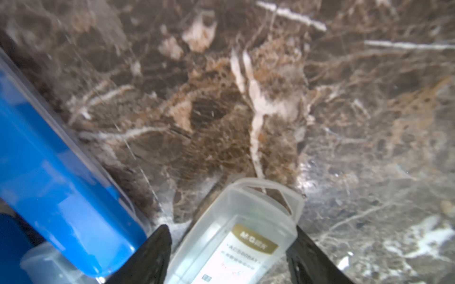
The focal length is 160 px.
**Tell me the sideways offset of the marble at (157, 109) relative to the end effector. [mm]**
37 millimeters to the left

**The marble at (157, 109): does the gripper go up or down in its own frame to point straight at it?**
up

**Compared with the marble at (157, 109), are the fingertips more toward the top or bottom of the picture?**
bottom

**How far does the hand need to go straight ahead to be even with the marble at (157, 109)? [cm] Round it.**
2 centimeters

